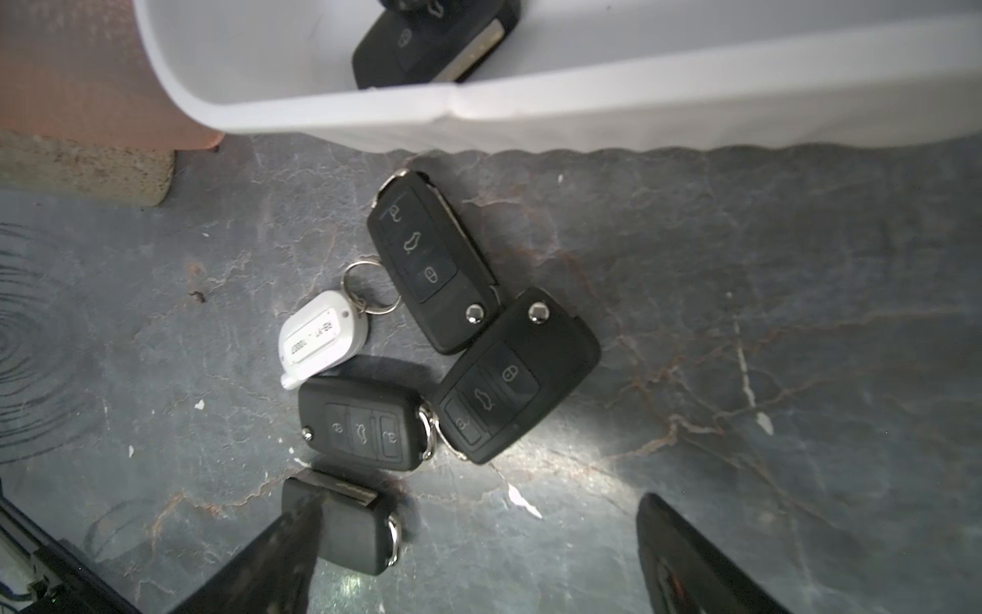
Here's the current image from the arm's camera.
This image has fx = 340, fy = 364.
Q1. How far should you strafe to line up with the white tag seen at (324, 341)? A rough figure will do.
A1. 7 centimetres to the left

